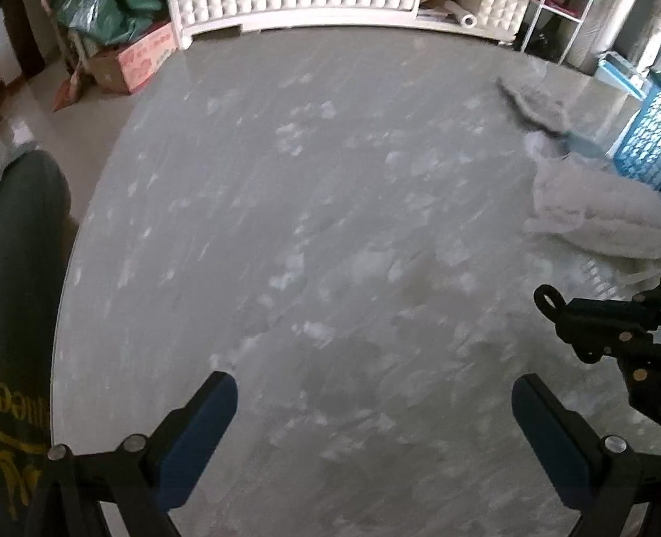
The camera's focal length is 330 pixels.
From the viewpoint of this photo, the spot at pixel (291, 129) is 24 cm away.
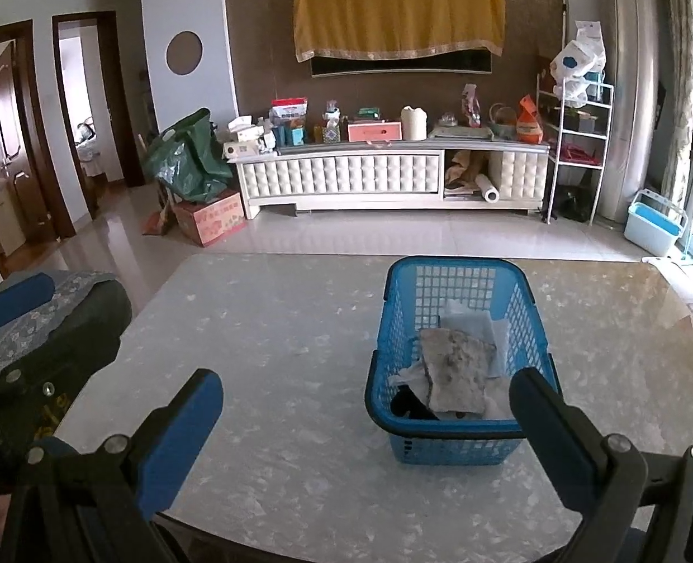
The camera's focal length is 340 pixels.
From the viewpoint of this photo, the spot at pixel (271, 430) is 39 cm away.
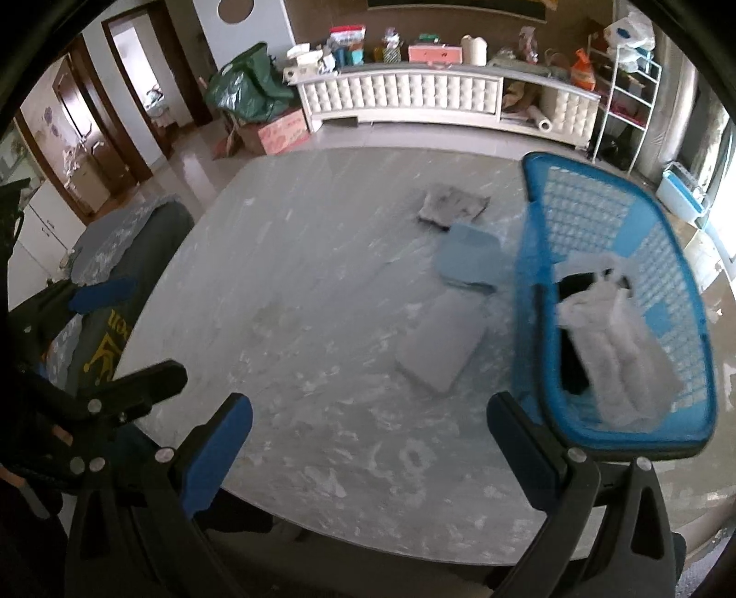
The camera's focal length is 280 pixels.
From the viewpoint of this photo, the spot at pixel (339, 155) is 47 cm away.
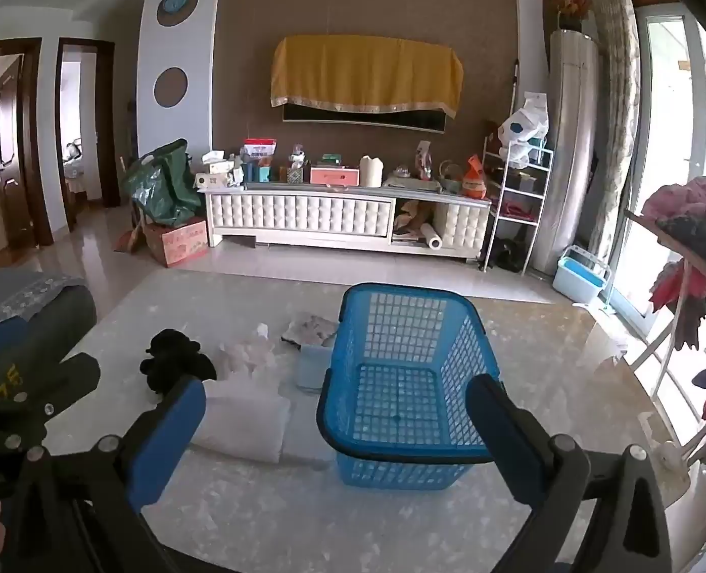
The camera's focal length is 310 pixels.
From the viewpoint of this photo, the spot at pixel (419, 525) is 24 cm away.
